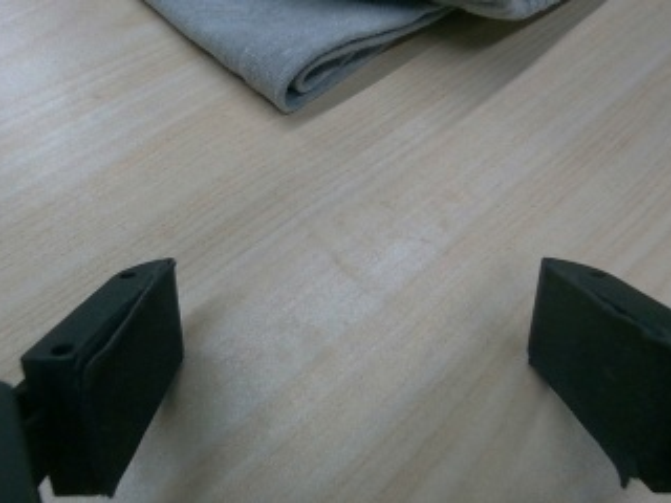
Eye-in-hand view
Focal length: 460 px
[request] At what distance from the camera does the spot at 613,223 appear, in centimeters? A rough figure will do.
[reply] 12cm
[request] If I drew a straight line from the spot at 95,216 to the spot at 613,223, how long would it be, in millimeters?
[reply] 140mm
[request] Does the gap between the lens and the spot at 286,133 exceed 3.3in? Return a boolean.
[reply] true
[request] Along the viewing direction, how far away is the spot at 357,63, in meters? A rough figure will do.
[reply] 0.15m
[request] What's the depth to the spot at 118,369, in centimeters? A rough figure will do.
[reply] 7cm
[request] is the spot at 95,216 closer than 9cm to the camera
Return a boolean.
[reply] false
